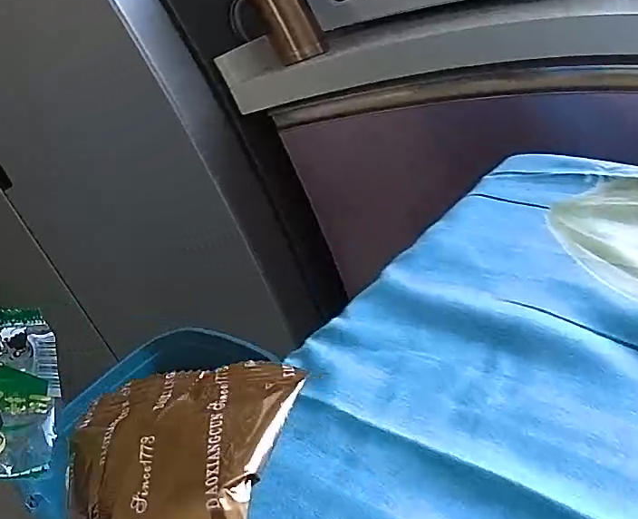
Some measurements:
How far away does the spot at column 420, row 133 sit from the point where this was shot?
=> 634 millimeters.
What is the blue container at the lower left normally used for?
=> It is normally used for holding things, such as rubbish or small items.
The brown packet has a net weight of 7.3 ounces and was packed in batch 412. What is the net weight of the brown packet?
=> 7.3 ounces
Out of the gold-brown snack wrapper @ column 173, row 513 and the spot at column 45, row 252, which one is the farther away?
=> The spot at column 45, row 252.
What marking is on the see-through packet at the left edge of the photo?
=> It has green printed areas and a barcode-like patch of stripes.
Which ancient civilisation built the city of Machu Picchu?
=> Machu Picchu was built by the Inca.
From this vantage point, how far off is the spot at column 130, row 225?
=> 840 millimeters.
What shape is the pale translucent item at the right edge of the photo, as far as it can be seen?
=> The part in view has a rounded, curved outline.
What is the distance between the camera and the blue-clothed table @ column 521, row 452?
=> 188 millimeters.
